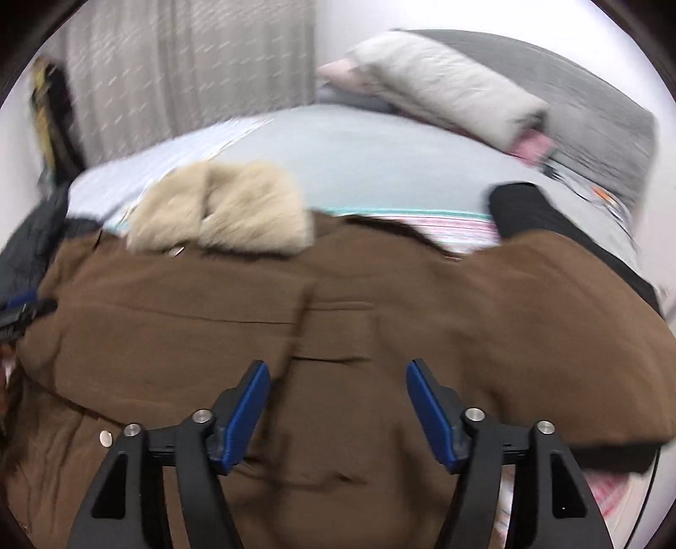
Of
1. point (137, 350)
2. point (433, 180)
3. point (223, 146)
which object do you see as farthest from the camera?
point (223, 146)

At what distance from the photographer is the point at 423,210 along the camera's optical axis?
1.182ft

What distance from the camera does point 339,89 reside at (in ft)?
3.525

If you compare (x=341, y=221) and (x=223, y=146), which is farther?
(x=223, y=146)

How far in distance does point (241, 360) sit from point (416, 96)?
1.130 metres

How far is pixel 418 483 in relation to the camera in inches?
4.03

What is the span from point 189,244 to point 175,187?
10.2 centimetres

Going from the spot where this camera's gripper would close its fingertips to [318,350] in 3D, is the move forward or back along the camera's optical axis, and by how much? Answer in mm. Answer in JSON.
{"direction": "forward", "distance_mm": 33}

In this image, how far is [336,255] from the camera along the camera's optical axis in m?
0.234

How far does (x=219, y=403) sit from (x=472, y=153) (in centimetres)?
86.3

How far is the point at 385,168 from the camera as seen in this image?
1.558 ft

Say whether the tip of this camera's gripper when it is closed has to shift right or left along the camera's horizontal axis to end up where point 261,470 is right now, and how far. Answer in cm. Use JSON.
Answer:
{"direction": "left", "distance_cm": 4.2}

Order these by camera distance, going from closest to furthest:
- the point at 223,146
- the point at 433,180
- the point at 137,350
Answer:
the point at 137,350 → the point at 433,180 → the point at 223,146

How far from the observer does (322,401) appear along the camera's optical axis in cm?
13.8

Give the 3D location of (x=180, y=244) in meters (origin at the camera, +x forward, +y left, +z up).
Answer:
(0.247, 0.178, 0.057)

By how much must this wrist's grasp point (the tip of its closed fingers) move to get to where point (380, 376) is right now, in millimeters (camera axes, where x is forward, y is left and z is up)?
(20, -23, -12)

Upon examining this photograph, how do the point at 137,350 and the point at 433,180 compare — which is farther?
the point at 433,180

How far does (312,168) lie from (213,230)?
0.953 ft

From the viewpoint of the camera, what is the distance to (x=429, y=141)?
2.173ft

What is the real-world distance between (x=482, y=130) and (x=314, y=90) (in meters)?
1.744

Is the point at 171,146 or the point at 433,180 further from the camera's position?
the point at 171,146

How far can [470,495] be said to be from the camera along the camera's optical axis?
0.134 feet

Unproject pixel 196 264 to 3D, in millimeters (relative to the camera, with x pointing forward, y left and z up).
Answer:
(212, 132, 29)

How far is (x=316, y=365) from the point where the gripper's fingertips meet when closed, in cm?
3.1

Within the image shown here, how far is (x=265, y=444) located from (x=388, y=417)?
0.227ft

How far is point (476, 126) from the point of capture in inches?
28.01

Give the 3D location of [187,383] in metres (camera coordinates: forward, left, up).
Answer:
(0.136, 0.095, -0.055)
